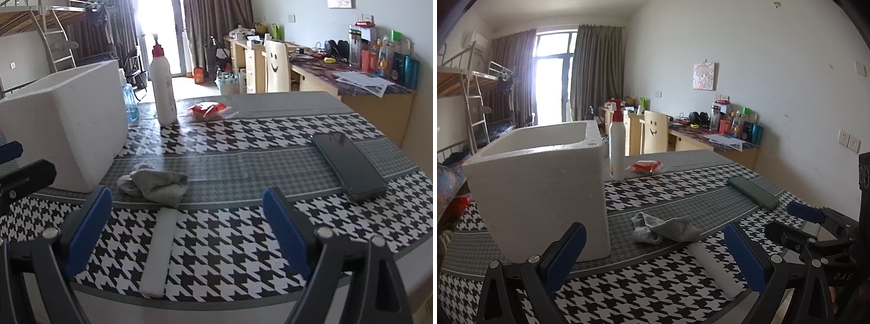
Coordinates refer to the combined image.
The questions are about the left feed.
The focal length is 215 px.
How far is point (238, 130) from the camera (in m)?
0.407
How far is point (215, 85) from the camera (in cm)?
323.9
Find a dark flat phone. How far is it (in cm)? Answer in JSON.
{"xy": [348, 167], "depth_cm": 23.9}
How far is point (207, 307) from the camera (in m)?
0.134
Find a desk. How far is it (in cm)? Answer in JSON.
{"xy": [343, 123], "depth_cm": 37.6}
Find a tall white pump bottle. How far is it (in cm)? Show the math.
Pixel: (162, 88)
Edge pixels: (155, 40), (168, 126)
Size in the image = √((168 − 155)² + (126 − 40)²) = 87 px
Real size ≈ 18.4 cm
Depth = focal length × real size ÷ size in the image = 215 × 18.4 ÷ 87 = 45.5 cm
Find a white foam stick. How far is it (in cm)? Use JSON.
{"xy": [159, 248], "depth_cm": 19.2}
